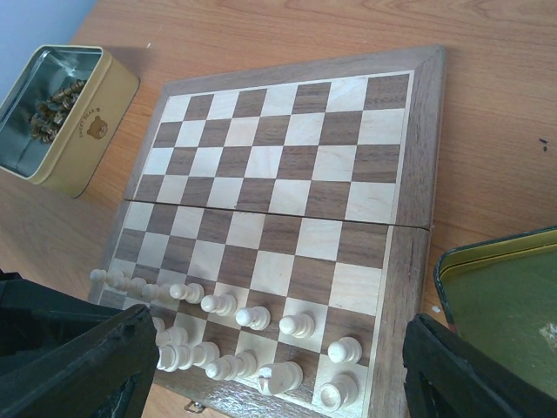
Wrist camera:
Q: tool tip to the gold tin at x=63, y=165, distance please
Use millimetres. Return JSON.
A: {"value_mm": 395}
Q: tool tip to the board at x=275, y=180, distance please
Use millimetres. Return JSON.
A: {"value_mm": 184}
